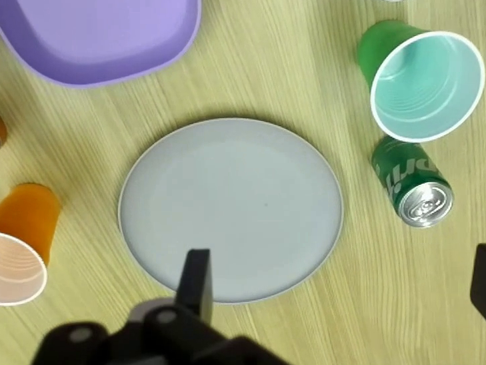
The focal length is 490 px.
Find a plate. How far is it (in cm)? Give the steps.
Position in the image: (231, 203)
Opposite edges: (127, 176), (336, 241)
Apparent size = √((336 − 127)² + (241 − 176)²) = 219 px
True size ≈ 26.4 cm
Depth = focal length × true size ÷ apparent size = 490 × 26.4 ÷ 219 = 59.1 cm
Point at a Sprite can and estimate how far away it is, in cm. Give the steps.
Position in the image: (412, 182)
Opposite edges: (389, 196), (433, 163)
Apparent size = √((433 − 389)² + (196 − 163)²) = 55 px
True size ≈ 5.4 cm
Depth = focal length × true size ÷ apparent size = 490 × 5.4 ÷ 55 = 48.1 cm
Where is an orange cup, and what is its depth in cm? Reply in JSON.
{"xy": [19, 223], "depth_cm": 47.2}
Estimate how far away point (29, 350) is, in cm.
69.8
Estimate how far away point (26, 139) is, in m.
0.52
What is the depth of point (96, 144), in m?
0.53
